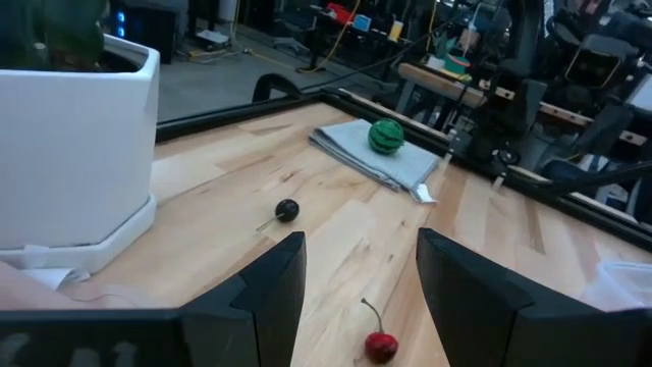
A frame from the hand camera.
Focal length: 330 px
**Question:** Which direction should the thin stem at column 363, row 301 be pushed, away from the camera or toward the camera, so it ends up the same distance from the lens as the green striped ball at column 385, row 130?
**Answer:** Away from the camera

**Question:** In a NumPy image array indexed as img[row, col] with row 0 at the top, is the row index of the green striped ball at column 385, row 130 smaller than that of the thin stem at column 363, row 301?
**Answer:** Yes

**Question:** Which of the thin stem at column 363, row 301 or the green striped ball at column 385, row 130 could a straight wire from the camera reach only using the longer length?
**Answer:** The green striped ball

